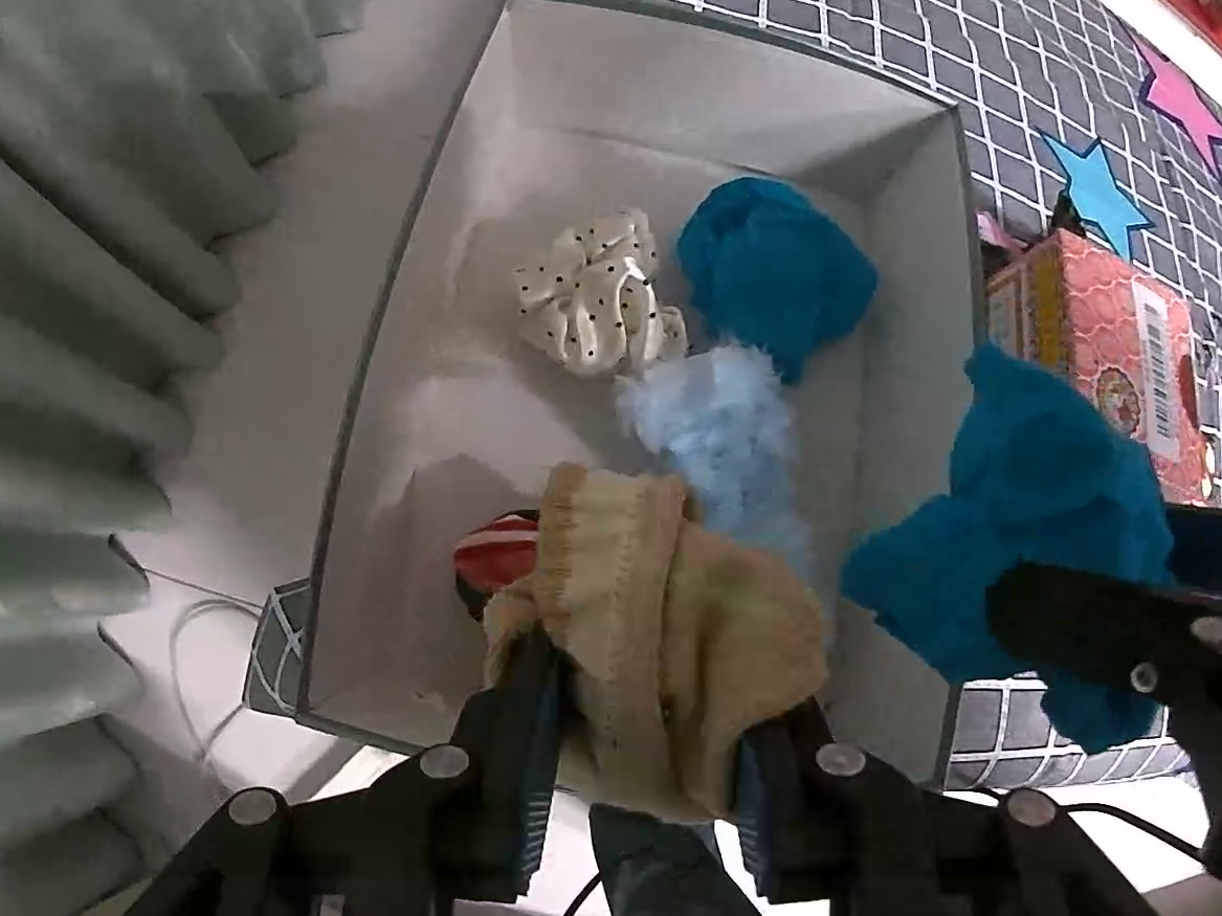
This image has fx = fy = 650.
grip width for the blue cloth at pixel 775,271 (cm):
9.0
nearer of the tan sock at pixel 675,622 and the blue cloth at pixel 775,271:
tan sock
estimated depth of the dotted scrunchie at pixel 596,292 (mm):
235
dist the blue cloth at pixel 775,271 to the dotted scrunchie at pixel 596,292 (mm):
80
